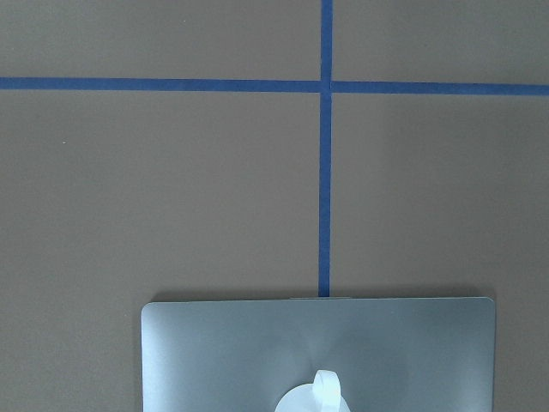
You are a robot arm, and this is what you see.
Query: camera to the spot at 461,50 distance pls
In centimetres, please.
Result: Estimated at 34.4 cm.
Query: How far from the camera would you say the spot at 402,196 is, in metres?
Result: I'd estimate 0.349 m.
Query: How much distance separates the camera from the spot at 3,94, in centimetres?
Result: Roughly 33.1 cm.
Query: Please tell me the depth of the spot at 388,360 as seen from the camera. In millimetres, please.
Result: It's about 344 mm away.
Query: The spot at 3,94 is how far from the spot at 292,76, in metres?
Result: Just about 0.242 m.
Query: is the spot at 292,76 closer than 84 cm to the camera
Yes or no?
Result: yes
